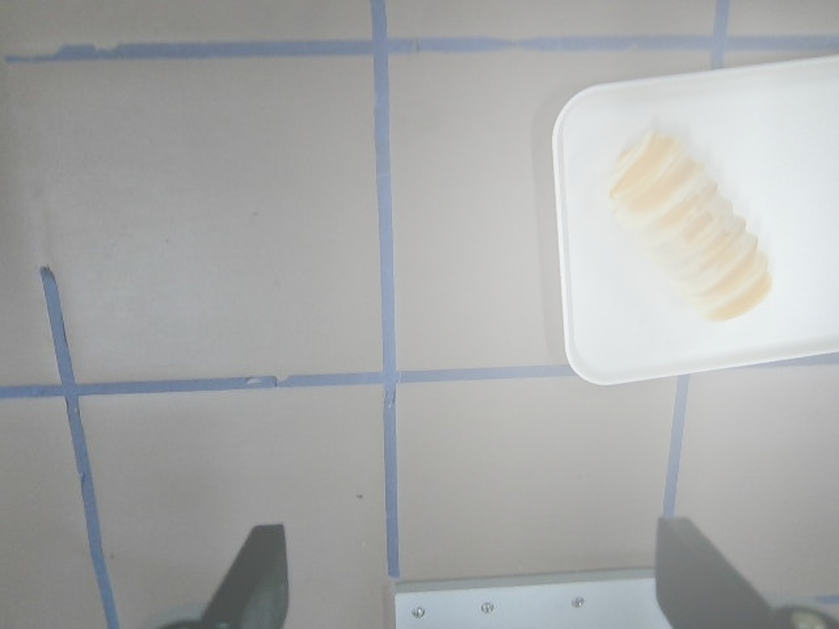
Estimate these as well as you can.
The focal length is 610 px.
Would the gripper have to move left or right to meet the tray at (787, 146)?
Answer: Right.
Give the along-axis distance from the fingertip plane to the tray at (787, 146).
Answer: 0.31 m.
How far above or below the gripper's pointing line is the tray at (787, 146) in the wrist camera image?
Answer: Up 0.15 m.
